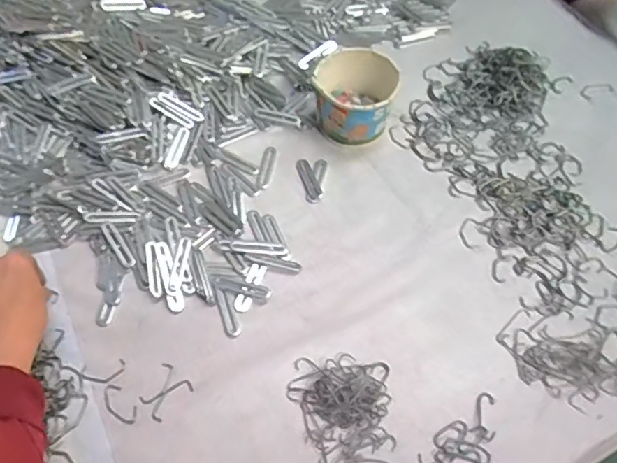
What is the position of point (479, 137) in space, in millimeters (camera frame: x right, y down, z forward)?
(198, -109, 631)

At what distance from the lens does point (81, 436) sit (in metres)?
0.446

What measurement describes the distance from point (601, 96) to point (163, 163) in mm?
531

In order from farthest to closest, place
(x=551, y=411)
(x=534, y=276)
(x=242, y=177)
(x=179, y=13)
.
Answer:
(x=179, y=13) > (x=242, y=177) > (x=534, y=276) > (x=551, y=411)

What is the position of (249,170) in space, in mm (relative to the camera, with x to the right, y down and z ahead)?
(-68, -70, 605)

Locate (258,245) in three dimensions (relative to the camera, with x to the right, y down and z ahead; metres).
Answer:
(-0.051, 0.014, 0.546)

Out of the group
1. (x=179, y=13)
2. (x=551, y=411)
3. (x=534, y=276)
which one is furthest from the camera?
(x=179, y=13)

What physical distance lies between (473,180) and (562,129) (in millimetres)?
127

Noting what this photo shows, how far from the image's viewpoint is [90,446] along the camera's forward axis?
44.2 centimetres

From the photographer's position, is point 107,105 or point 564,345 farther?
point 107,105

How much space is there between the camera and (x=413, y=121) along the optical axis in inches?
25.35

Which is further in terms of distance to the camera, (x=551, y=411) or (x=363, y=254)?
(x=363, y=254)

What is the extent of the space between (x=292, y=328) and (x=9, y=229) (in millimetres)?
323

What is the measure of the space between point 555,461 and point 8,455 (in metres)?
0.414

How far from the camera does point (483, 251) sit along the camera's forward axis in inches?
21.71

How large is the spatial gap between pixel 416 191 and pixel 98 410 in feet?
1.272

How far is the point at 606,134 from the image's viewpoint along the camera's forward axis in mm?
637

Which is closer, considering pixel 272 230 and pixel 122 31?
pixel 272 230

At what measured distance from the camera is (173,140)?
607mm

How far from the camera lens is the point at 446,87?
26.48 inches

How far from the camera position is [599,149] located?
619 millimetres

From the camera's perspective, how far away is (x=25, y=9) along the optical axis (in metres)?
0.648

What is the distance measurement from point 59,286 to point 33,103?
24.4 centimetres
